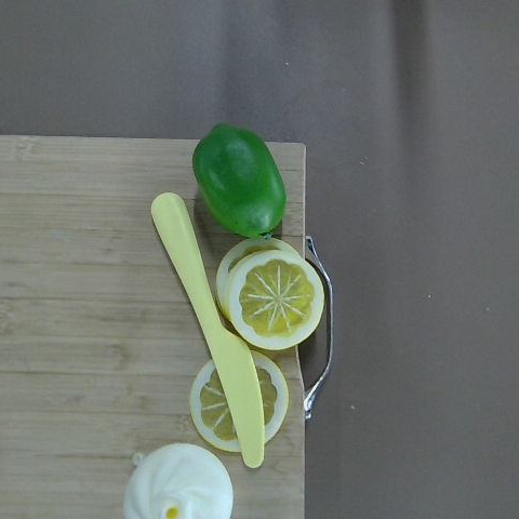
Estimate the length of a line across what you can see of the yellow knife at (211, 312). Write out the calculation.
Actual span: about 17.0 cm
Opposite edges: (167, 192), (263, 451)
Apparent span = sqrt((263 - 167)^2 + (451 - 192)^2) = 276 px
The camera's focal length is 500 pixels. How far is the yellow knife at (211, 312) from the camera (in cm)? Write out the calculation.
Depth = focal length * actual span / apparent span = 500 * 17.0 / 276 = 30.8 cm
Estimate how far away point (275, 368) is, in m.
0.304
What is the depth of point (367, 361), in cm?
32.5
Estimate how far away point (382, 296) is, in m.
0.334
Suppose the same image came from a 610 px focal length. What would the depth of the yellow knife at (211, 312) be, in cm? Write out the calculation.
Depth = focal length * actual span / apparent span = 610 * 17.0 / 276 = 37.6 cm
